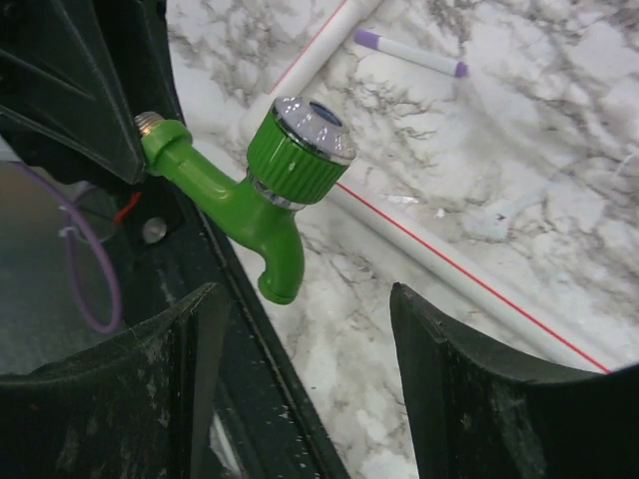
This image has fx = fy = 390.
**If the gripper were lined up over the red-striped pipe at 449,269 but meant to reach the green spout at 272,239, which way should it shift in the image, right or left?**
left

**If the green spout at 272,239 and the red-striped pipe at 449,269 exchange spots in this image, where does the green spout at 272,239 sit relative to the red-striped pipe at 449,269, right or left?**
right

